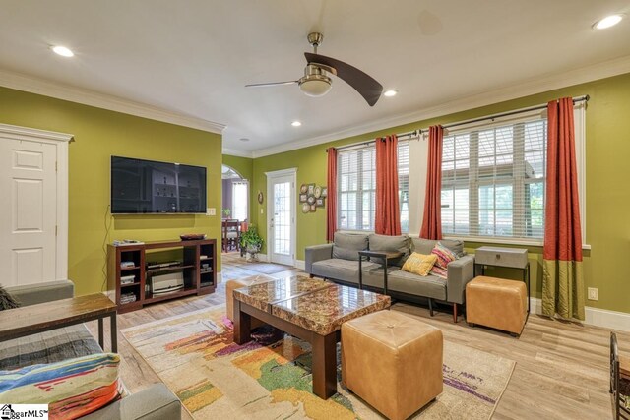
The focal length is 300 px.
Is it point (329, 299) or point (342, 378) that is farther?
point (329, 299)

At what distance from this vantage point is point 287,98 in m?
3.96

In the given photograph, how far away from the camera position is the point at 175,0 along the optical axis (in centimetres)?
212

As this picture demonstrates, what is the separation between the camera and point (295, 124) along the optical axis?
5137mm

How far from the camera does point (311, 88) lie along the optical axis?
2275 mm

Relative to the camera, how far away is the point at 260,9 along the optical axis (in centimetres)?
222

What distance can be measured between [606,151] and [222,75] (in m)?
4.19

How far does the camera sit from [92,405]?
88cm

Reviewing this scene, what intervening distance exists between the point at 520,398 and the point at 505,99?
131 inches

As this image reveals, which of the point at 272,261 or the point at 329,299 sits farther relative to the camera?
the point at 272,261

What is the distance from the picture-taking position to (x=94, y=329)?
3125 mm

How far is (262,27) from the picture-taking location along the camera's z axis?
2428 mm

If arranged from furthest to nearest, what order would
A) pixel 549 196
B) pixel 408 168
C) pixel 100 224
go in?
pixel 408 168 → pixel 100 224 → pixel 549 196

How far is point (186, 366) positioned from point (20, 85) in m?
3.67

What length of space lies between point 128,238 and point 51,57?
7.45 feet

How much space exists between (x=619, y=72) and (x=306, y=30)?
3253 millimetres

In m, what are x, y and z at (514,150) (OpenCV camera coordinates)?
(2.48, -0.75, 3.69)

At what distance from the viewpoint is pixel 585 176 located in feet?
10.6

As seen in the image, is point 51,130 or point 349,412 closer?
point 349,412

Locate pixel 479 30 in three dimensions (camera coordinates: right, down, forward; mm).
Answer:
(1385, -1505, 2490)

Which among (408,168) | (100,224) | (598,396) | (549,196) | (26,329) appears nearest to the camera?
(26,329)

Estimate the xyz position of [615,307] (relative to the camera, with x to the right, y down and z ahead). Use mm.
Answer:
(3116, 1010, 3072)

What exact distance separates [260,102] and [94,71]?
1855 millimetres
